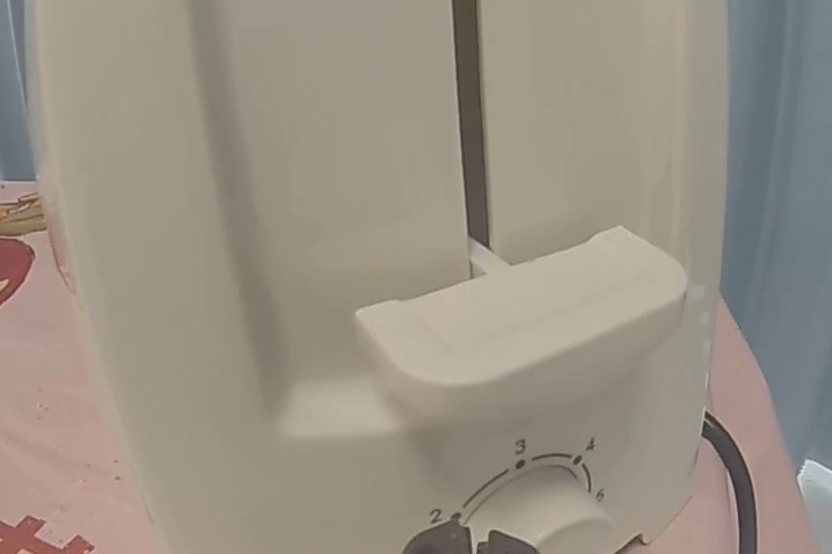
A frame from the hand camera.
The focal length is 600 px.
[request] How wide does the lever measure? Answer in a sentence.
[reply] A gripper closing on the lever needs an opening of about 2.4 cm.
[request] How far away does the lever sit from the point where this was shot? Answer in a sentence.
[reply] From the lens, the lever is about 9.0 cm away.
